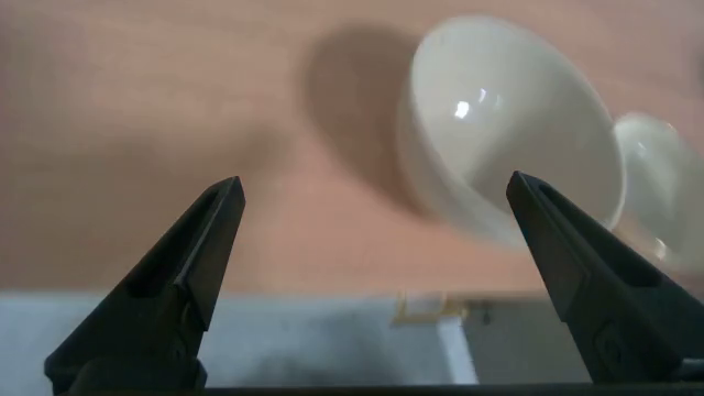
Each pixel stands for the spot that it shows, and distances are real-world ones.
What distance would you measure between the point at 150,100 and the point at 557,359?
0.797 meters

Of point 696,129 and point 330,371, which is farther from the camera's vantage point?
point 330,371

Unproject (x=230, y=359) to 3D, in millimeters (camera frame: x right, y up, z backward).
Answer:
(-280, -368, -834)

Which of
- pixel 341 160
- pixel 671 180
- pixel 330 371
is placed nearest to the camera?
pixel 341 160

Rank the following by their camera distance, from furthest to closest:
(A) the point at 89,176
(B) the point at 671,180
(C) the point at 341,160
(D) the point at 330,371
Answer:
(D) the point at 330,371
(B) the point at 671,180
(C) the point at 341,160
(A) the point at 89,176

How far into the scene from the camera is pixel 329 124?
204 mm

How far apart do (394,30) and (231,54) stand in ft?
0.412

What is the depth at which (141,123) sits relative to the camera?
163 millimetres

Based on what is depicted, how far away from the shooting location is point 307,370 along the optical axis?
2.901 ft

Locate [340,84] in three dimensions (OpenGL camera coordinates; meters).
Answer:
(-0.006, 0.072, -0.220)

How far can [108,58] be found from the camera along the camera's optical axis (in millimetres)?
170

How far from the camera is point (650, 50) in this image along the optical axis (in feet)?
1.493

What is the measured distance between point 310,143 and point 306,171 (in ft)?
0.056

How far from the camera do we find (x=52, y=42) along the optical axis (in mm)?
163

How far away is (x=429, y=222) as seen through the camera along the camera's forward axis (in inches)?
8.12

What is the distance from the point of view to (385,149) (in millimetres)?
214

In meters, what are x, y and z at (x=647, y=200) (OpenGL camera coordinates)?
(0.254, 0.001, -0.303)

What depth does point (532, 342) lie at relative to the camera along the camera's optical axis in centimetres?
73.4

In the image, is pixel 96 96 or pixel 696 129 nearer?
pixel 96 96

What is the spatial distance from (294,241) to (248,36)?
12.3 centimetres

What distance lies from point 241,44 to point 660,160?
1.276 ft

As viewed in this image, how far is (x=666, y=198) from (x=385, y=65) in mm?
284

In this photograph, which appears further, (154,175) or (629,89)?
(629,89)
